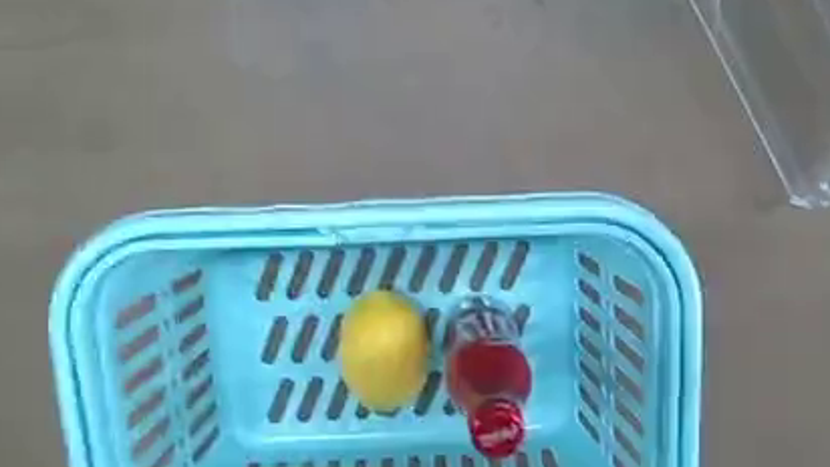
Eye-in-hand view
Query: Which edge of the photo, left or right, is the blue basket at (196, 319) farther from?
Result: right
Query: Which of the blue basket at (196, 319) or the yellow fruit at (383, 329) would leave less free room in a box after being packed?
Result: the blue basket
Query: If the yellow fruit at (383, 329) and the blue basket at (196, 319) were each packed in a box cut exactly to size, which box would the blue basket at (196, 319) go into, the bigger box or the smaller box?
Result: the bigger box
